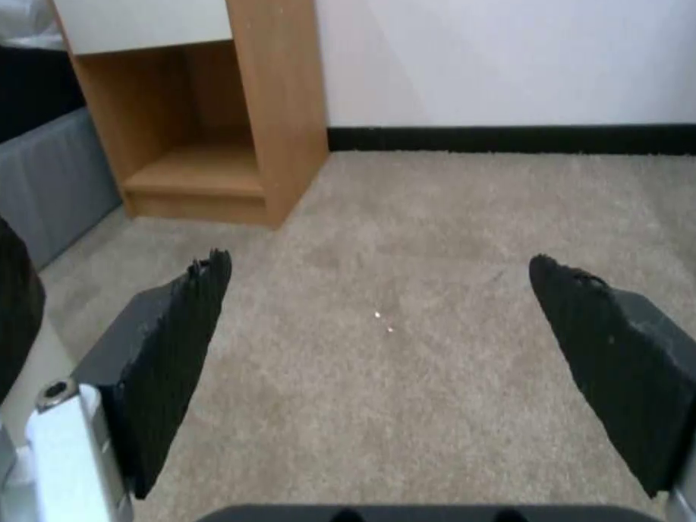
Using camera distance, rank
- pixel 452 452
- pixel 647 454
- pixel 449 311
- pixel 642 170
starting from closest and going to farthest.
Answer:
pixel 647 454 → pixel 452 452 → pixel 449 311 → pixel 642 170

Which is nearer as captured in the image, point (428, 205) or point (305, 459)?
point (305, 459)

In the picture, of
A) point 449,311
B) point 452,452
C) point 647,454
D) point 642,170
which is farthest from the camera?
point 642,170

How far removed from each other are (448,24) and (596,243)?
0.448 meters

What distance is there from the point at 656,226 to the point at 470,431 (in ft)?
1.503

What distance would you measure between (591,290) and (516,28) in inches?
31.47

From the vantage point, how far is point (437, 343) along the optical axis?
48.5 cm

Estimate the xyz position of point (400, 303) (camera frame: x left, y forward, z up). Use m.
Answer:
(-0.078, 0.551, -0.047)

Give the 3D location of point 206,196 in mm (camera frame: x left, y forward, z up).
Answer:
(295, 776, 100)

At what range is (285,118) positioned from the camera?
0.760m

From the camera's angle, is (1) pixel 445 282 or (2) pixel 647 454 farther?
(1) pixel 445 282

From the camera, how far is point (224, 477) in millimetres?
395

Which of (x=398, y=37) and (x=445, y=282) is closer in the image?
(x=445, y=282)

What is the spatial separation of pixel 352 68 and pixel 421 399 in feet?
2.163

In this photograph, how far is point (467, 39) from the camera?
30.94 inches

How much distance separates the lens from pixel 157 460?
0.251 ft

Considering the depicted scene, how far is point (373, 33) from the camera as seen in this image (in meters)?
0.838

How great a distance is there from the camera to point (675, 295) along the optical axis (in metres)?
0.485

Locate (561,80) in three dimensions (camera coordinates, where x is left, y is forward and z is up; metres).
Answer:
(-0.447, 0.767, 0.283)

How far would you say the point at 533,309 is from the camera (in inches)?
19.85

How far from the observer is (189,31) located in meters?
0.617

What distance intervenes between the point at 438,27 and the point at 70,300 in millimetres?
824

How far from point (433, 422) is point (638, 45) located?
2.311ft
